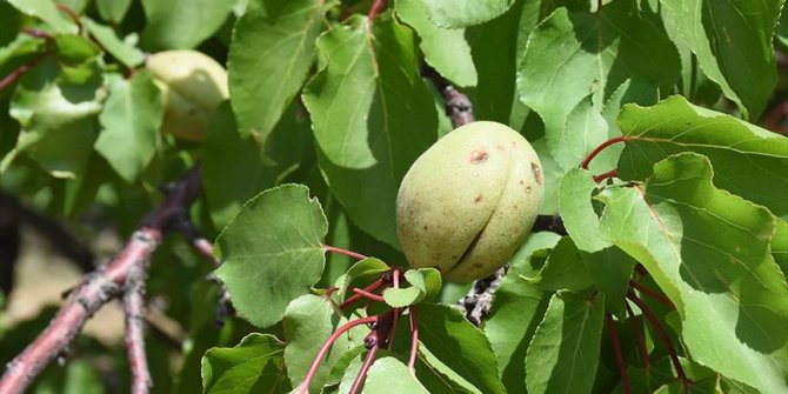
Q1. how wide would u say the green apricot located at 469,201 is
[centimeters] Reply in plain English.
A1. To grasp the green apricot located at 469,201, the gripper must open about 3.7 cm.

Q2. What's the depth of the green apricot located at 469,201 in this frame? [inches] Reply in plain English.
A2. In this image, the depth of the green apricot located at 469,201 is roughly 18.3 in.

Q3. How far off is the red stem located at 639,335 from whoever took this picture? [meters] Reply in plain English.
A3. The camera sees the red stem located at 639,335 at a depth of 0.474 m.

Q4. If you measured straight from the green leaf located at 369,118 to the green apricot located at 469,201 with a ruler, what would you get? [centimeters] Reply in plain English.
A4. The green leaf located at 369,118 and the green apricot located at 469,201 are 9.0 cm apart.

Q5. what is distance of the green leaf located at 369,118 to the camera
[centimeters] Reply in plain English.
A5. The camera sees the green leaf located at 369,118 at a depth of 54.7 cm.

